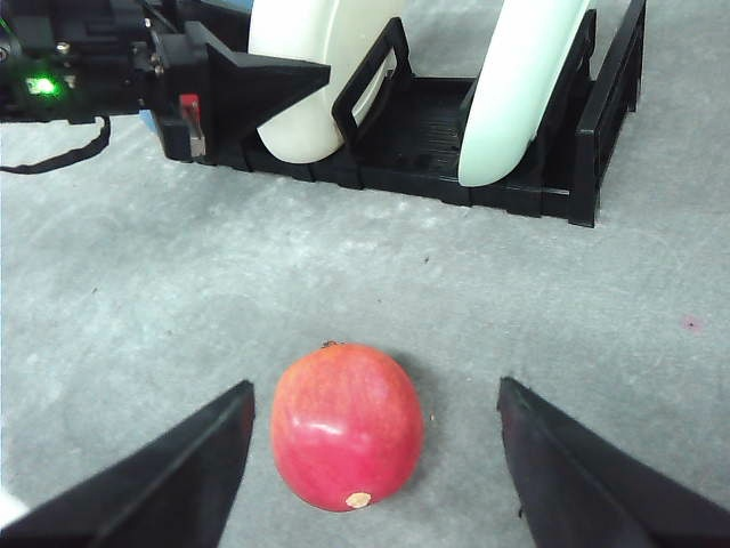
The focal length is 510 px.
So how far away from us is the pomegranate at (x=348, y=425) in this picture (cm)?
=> 22.8 cm
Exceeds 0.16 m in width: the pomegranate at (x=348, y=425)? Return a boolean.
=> false
